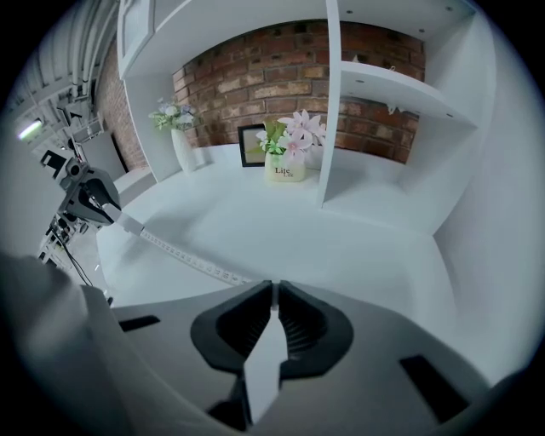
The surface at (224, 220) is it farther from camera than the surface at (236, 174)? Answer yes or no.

no

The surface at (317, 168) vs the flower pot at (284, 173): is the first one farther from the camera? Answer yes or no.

yes

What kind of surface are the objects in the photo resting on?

A white desk with shelves

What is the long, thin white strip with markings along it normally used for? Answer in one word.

Measuring

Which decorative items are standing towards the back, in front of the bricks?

Two flower arrangements and a dark picture frame

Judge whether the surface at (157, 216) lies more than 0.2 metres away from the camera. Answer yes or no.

yes

